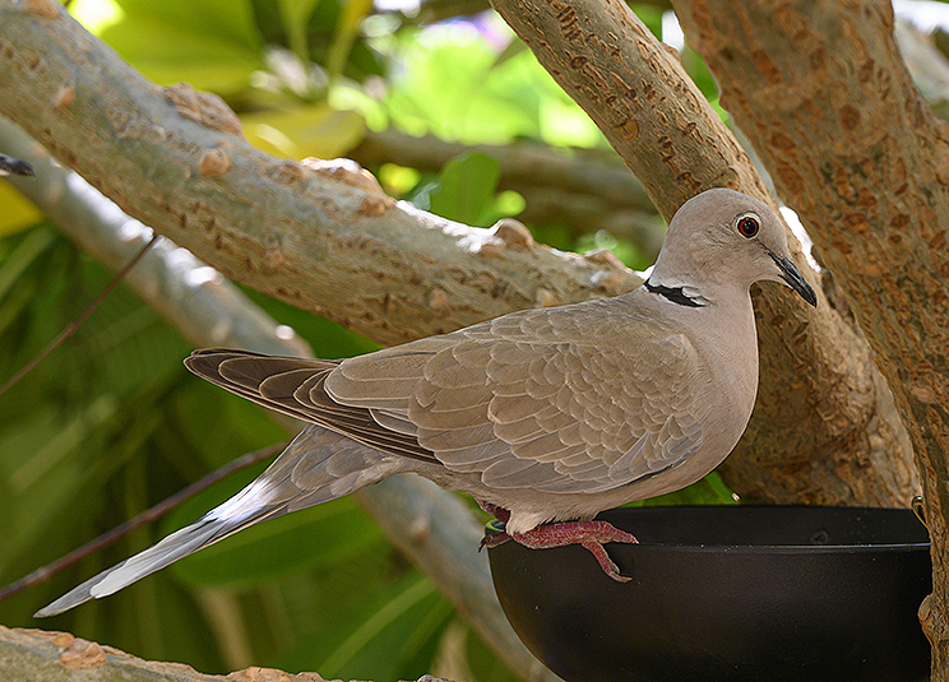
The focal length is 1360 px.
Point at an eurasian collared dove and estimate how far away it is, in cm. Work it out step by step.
Pixel: (522, 399)
Edge pixels: (44, 609), (815, 304)
Apparent span = √((815 − 44)² + (609 − 304)²) = 829 px
True span ≈ 29.0 cm
Distance from the camera = focal length × true span ÷ apparent span = 1360 × 29.0 ÷ 829 = 47.6 cm
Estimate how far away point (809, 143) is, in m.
0.368
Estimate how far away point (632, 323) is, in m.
0.489
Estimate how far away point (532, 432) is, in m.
0.469
